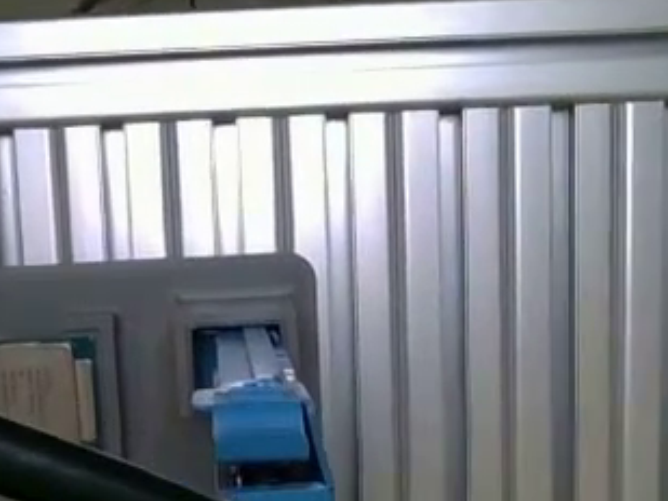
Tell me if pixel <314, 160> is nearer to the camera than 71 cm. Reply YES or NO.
YES
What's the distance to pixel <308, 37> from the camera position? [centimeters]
approx. 31 cm
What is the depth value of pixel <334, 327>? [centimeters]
approx. 31 cm
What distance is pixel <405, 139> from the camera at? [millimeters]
approx. 312 mm
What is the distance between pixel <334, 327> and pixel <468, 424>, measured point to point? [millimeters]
approx. 61 mm
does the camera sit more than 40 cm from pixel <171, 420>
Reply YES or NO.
NO
